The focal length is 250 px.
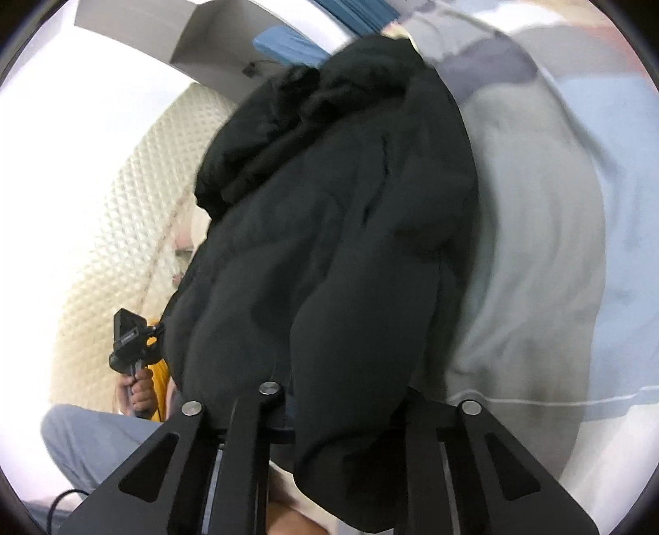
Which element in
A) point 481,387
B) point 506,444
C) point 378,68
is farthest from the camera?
point 378,68

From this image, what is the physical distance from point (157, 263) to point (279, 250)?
0.910 metres

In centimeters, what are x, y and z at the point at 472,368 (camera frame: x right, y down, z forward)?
(7.6, 4.9, 11.0)

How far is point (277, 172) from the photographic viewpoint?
325 mm

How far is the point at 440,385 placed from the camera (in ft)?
0.394

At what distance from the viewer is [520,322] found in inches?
3.89

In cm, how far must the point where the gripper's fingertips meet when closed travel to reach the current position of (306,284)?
5.7

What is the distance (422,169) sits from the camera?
0.413ft

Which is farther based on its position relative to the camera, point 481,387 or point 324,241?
point 324,241

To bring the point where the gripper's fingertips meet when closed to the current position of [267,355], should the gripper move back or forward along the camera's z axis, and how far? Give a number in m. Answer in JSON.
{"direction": "forward", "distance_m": 0.026}

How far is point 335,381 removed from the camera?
8.0 centimetres

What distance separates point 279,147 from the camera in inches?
12.04

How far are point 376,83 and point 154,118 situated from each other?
1324 millimetres

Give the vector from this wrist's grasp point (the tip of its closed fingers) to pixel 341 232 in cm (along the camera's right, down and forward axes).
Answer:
(0.9, -6.5, 4.5)

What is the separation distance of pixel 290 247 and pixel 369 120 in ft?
0.523

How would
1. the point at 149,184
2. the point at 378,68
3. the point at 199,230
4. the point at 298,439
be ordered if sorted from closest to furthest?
the point at 298,439 → the point at 378,68 → the point at 199,230 → the point at 149,184

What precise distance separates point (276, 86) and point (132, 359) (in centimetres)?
52.5

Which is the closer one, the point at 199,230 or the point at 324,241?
the point at 324,241

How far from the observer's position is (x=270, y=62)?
1.125 metres

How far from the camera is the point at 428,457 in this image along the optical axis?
1.97 inches

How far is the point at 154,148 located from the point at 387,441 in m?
1.259

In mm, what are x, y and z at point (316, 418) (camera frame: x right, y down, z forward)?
(-3, 47, 73)

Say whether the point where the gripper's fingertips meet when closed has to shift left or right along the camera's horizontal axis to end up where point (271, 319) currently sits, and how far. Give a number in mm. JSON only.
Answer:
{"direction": "left", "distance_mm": 40}

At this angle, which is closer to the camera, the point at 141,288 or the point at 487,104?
the point at 487,104

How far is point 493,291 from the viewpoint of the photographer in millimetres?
117

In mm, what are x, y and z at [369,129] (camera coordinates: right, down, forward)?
(43, -143, 219)

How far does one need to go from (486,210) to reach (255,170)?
322mm
